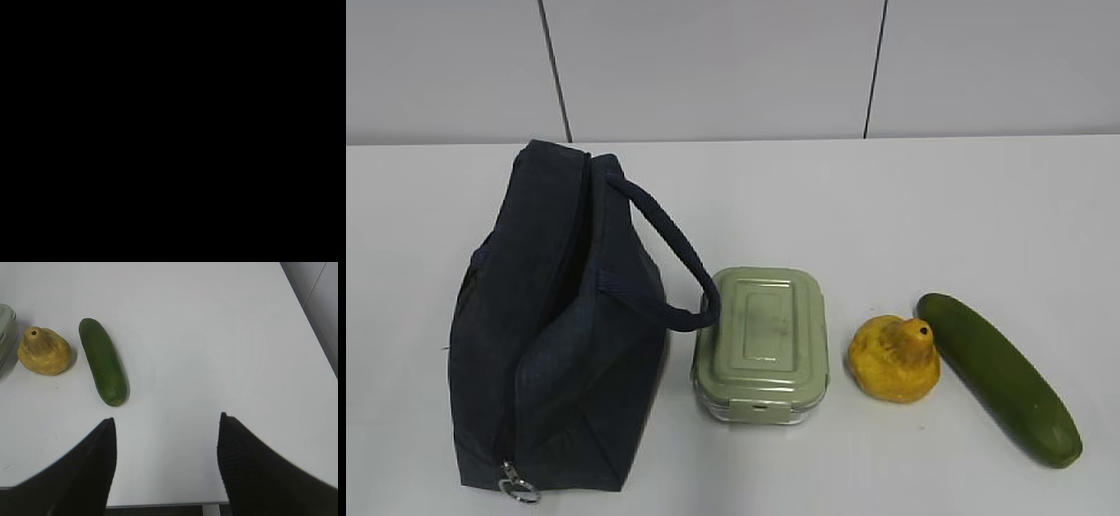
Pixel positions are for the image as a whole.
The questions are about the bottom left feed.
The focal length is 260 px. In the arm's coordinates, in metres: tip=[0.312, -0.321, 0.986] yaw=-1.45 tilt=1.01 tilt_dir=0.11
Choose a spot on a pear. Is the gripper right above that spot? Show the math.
Pear: at (44, 351)
Where the gripper would land: (161, 504)
Offset right in the picture: about -0.161 m
Offset up in the picture: about 0.186 m
Picture right, in the arm's axes = (cos(yaw), sin(yaw)) = (cos(-1.45), sin(-1.45)) = (0.121, -0.993)
Picture up, in the arm's axes = (-sin(yaw), cos(yaw)) = (0.993, 0.121)
Move = offset right * picture right + offset up * picture up = -0.161 * (0.121, -0.993) + 0.186 * (0.993, 0.121) = (0.165, 0.182) m
Goal = tip + move = (0.312, -0.321) + (0.165, 0.182) = (0.477, -0.139) m
Length of the move = sqrt(0.165^2 + 0.182^2) = 0.246 m
Lined up (within 0.02 m)? 0.246 >= 0.02, so no
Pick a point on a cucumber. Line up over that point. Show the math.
Cucumber: at (103, 361)
Where the gripper would land: (161, 504)
Offset right in the picture: about -0.084 m
Offset up in the picture: about 0.179 m
Picture right, in the arm's axes = (cos(yaw), sin(yaw)) = (cos(-1.45), sin(-1.45)) = (0.121, -0.993)
Picture up, in the arm's axes = (-sin(yaw), cos(yaw)) = (0.993, 0.121)
Move = offset right * picture right + offset up * picture up = -0.084 * (0.121, -0.993) + 0.179 * (0.993, 0.121) = (0.168, 0.105) m
Goal = tip + move = (0.312, -0.321) + (0.168, 0.105) = (0.480, -0.216) m
Length of the move = sqrt(0.168^2 + 0.105^2) = 0.198 m
Already lined up (within 0.02 m)? 0.198 >= 0.02, so no
